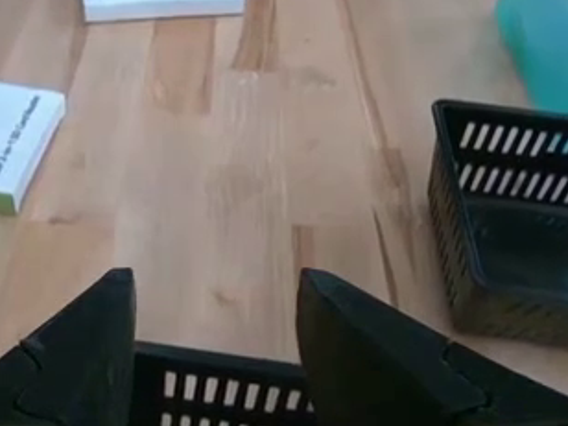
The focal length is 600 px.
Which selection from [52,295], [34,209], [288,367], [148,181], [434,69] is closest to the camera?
[288,367]

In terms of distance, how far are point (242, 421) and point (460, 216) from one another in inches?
4.77

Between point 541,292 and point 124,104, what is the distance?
23.8 centimetres

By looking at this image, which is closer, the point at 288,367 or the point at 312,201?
the point at 288,367

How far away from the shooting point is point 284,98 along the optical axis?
38.0cm

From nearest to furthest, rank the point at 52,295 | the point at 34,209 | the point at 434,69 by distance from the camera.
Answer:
1. the point at 52,295
2. the point at 34,209
3. the point at 434,69

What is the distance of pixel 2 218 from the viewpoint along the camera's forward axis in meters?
0.282

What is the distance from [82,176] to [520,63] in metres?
0.300

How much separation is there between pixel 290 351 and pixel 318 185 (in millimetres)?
103

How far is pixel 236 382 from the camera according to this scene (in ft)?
0.655

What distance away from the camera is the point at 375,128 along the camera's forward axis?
37.5cm

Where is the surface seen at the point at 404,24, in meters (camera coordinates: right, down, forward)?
(0.086, -0.137, 0.460)

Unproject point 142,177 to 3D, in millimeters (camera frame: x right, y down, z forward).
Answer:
(-75, -19, 317)

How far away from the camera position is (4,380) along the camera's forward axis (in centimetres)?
6.3

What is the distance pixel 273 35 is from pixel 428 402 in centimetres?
38.6

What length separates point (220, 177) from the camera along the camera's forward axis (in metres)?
0.326

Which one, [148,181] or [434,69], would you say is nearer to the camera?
[148,181]

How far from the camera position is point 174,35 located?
409 mm

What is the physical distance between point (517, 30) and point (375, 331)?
408 mm

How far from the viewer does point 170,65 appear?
38.7 centimetres

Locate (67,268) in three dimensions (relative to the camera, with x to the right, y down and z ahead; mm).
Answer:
(-100, 26, 270)

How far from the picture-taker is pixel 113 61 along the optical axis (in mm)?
380

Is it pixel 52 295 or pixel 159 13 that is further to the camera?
pixel 159 13
